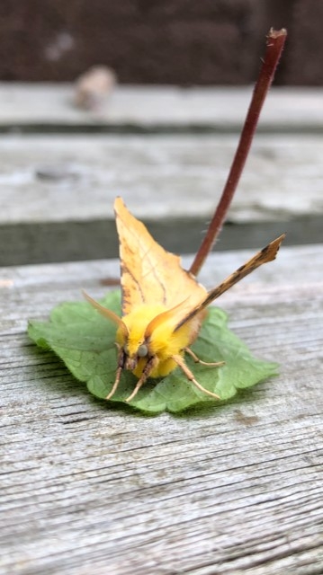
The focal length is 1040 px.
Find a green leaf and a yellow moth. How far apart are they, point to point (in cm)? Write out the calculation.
Green leaf: pixel (156, 394), depth ≈ 15.9 cm
Yellow moth: pixel (160, 304), depth ≈ 16.7 cm
Difference across the image ≈ 1.4 cm
Depth difference = 16.7 - 15.9 = 0.8 cm
Distance = √(difference across the image² + depth difference²) = √(1.4² + 0.8²) = 1.6 cm
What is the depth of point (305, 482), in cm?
14.6
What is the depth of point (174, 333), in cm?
16.0
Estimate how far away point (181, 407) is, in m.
0.156
